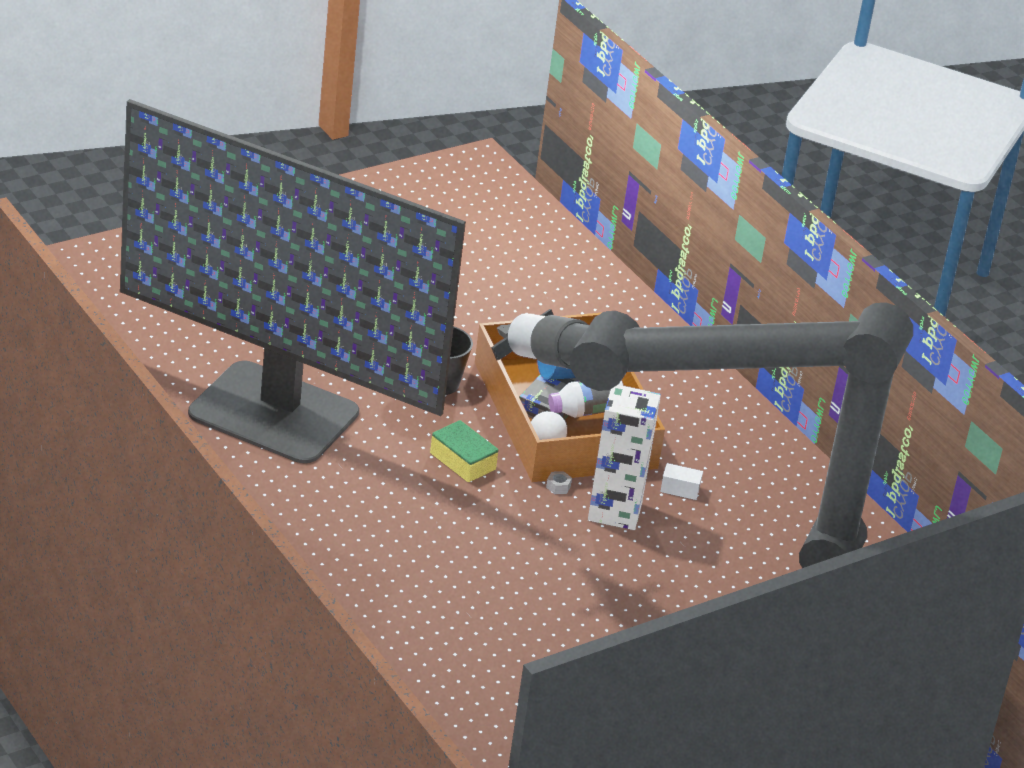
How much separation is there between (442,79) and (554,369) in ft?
8.093

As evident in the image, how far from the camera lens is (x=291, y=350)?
172.63 inches

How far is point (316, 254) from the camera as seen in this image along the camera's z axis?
168.05 inches

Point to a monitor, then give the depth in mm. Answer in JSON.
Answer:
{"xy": [287, 278], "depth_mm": 4316}

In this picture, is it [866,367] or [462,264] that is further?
[462,264]

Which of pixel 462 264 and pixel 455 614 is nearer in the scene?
pixel 455 614

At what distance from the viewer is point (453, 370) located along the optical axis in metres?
4.519

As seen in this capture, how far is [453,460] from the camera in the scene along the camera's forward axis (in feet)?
14.421

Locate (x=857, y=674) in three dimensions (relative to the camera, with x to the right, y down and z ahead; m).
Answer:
(0.473, 0.398, 4.082)

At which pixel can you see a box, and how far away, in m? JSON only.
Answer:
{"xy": [623, 457], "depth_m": 4.269}

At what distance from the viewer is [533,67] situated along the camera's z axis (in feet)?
22.792

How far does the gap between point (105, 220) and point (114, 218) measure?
0.021 meters

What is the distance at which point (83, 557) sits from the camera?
4722 mm

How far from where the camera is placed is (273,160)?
4.215m

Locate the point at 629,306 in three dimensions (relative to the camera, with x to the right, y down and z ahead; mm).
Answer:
(189, -125, 4799)

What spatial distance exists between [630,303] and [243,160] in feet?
2.714

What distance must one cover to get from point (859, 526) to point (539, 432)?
55.1 cm

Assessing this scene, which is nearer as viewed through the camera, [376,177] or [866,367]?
[866,367]

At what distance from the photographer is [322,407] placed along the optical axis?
4481 millimetres
